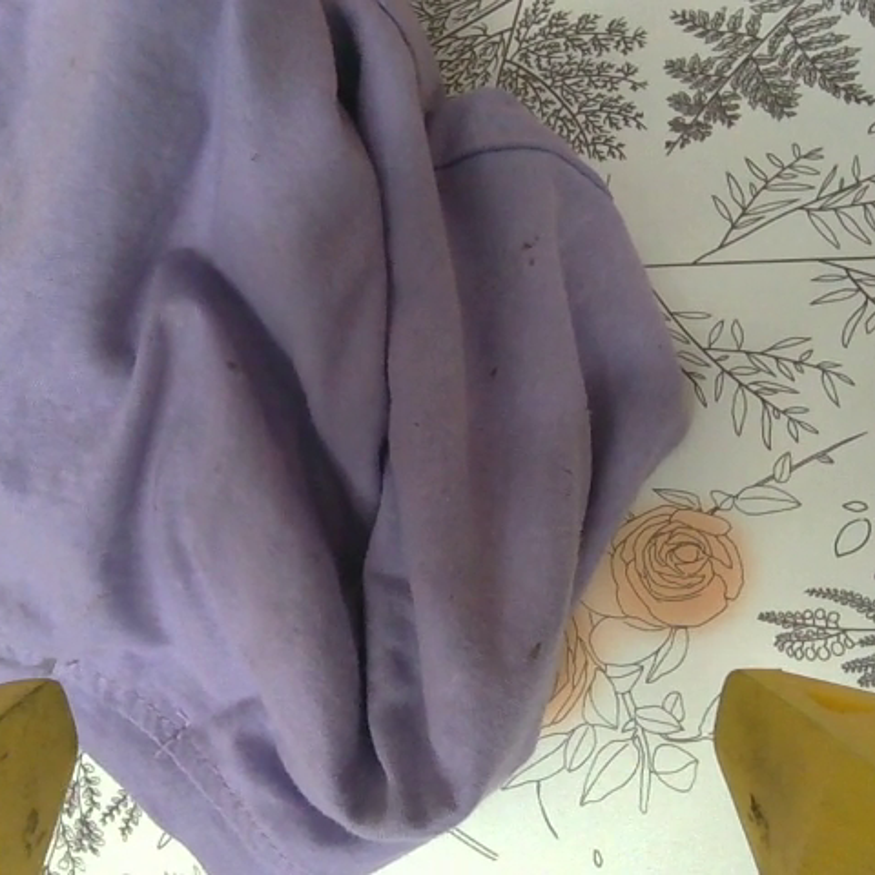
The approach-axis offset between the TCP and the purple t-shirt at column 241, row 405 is 2.5 inches.
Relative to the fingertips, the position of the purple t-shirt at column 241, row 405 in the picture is higher.
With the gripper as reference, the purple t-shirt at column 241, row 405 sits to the left.
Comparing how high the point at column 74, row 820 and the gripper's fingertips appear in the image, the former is lower.
